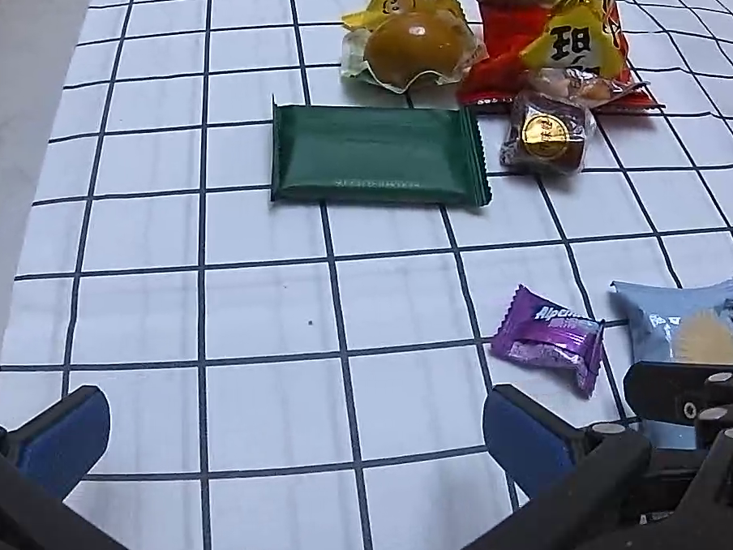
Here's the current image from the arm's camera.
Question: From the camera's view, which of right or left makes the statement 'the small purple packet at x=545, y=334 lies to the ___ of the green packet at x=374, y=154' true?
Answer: right

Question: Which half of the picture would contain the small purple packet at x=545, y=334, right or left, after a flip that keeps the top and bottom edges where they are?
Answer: left

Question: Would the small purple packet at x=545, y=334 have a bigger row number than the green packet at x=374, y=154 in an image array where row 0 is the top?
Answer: yes

